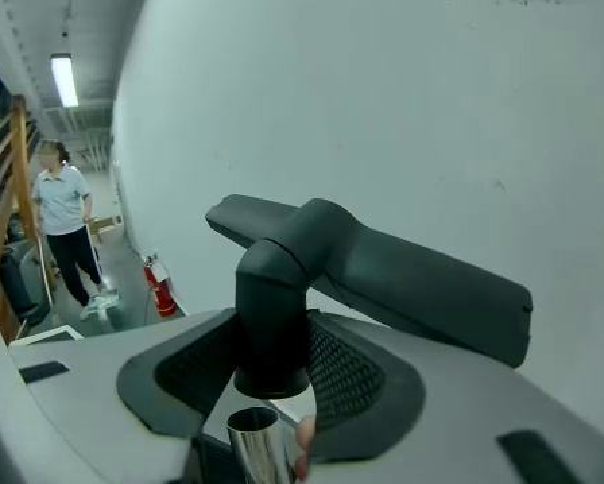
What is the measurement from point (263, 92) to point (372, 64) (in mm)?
192

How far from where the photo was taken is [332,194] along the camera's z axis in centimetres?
27.9

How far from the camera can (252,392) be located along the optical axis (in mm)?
108

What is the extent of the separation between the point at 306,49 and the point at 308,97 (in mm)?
75

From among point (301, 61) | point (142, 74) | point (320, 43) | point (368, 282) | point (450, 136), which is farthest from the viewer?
point (142, 74)

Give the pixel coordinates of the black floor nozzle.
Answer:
(422,291)

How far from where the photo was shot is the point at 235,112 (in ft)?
1.123

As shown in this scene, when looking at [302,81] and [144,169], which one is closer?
[302,81]

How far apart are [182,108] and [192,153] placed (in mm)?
158

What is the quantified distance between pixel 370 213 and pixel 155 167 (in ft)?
3.207

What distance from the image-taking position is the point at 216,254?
0.568m

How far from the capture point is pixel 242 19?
0.243 meters

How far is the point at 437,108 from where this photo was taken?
0.538 ft

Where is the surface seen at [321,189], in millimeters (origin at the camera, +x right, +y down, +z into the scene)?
(29, -75, 287)

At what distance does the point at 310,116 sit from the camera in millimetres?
255

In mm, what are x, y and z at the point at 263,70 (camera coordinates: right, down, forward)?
(-58, -289, 267)

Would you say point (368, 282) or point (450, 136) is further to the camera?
point (450, 136)

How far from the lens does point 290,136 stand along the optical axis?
28.7cm
